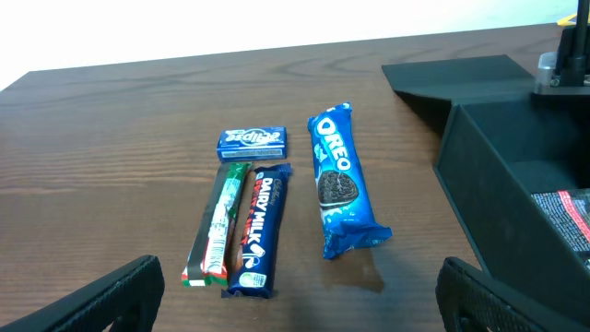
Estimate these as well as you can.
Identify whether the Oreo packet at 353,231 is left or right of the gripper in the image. right
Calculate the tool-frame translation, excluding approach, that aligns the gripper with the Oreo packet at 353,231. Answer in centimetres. right: 4.3 cm, then down: 7.3 cm
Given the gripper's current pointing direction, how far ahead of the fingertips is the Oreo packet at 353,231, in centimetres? about 11.4 cm
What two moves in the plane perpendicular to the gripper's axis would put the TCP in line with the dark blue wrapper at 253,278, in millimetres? left: 33 mm, then down: 102 mm
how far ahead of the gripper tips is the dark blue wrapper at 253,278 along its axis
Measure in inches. about 3.7 in
